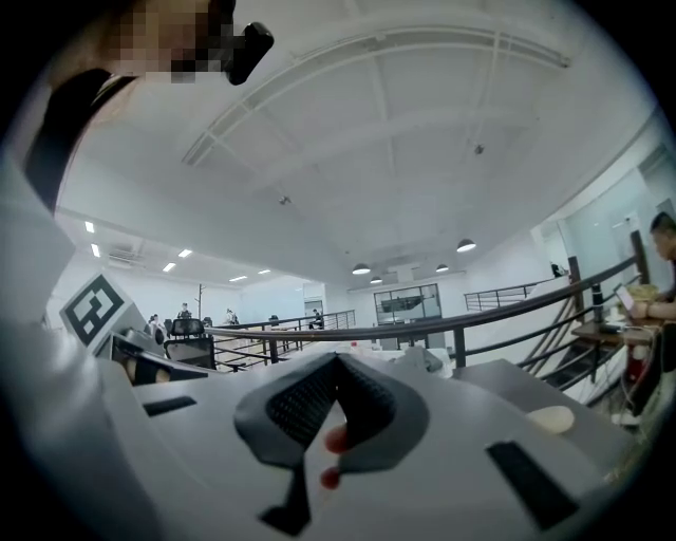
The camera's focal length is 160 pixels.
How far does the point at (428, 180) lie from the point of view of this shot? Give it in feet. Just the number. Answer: 9.6
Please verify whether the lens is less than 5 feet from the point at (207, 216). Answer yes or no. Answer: No.
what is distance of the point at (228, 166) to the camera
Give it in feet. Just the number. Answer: 6.9
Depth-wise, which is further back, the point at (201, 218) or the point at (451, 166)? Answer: point at (451, 166)
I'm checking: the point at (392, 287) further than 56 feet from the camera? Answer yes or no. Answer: No.
